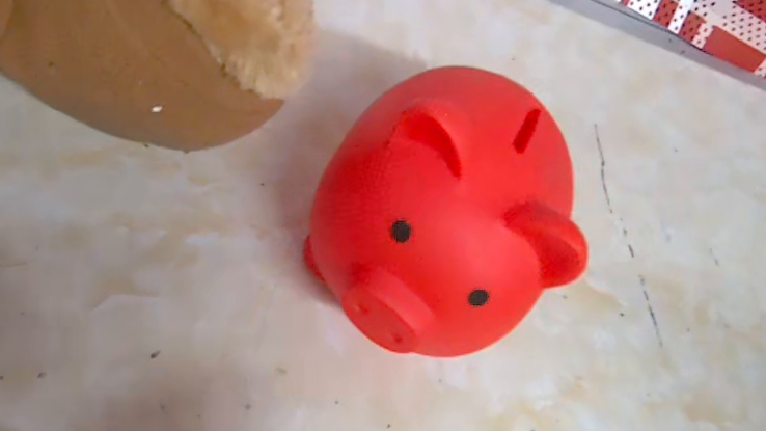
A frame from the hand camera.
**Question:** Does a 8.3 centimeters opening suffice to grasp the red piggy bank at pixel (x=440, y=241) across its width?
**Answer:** No.

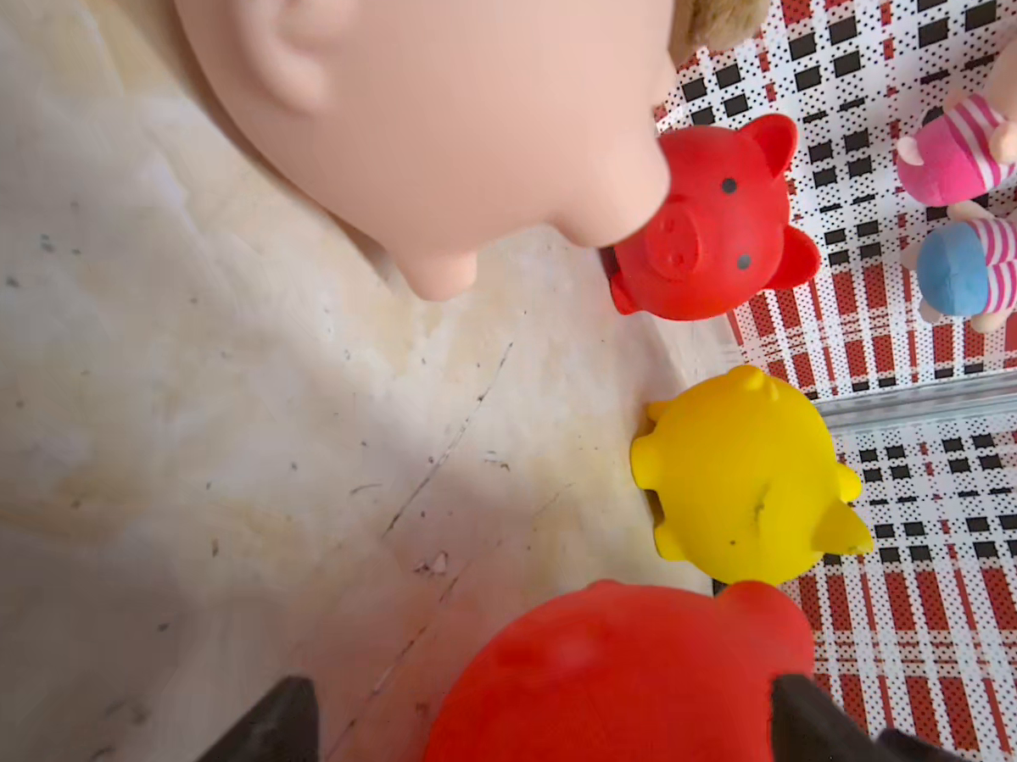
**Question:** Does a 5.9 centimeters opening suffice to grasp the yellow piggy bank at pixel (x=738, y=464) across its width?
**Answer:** No.

